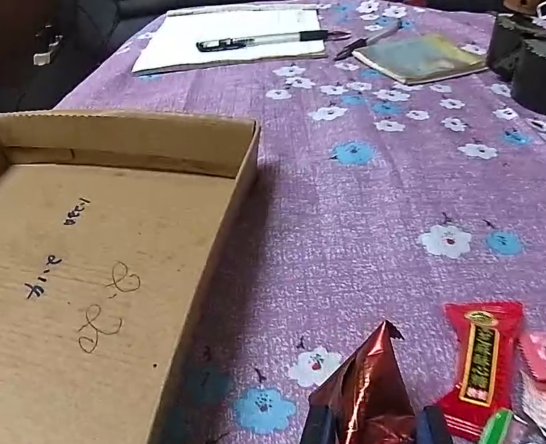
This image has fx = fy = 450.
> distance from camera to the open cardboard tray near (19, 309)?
Roughly 7.5 inches.
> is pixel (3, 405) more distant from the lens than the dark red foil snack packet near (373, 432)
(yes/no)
Yes.
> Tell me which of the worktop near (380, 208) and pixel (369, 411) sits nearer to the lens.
Pixel (369, 411).
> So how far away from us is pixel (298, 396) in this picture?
Roughly 6.2 inches.
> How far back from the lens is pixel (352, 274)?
Roughly 7.9 inches.
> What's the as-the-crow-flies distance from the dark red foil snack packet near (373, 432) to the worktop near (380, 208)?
Roughly 5.7 inches.
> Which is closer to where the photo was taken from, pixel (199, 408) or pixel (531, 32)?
Pixel (199, 408).
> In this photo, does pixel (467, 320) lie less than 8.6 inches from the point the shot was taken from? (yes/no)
Yes.
